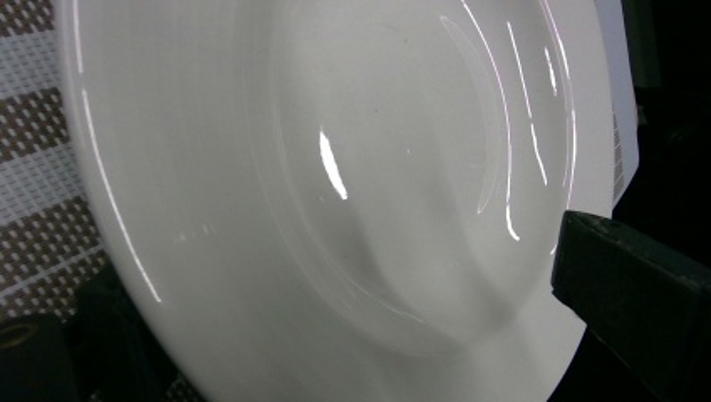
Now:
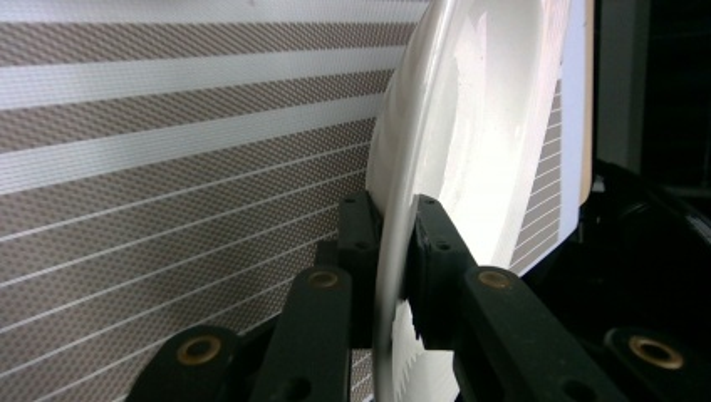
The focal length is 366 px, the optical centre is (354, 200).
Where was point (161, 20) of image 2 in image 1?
out of view
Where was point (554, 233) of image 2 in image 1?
[618, 177]
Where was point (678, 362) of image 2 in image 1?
on the gripper
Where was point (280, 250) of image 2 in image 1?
hidden
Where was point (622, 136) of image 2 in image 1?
[639, 61]
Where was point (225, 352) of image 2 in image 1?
on the gripper
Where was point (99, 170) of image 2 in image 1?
out of view
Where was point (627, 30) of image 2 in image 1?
out of view
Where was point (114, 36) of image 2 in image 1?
out of view
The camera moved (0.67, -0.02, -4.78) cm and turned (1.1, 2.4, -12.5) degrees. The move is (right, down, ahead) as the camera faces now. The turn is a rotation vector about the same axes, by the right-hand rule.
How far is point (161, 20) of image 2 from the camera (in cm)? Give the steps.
Same point in image 1: out of view, so can't triangulate
Depth: about 12.1 cm
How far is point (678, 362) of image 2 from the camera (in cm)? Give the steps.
Same point in image 1: it moves with the camera, so can't triangulate
Depth: about 5.3 cm
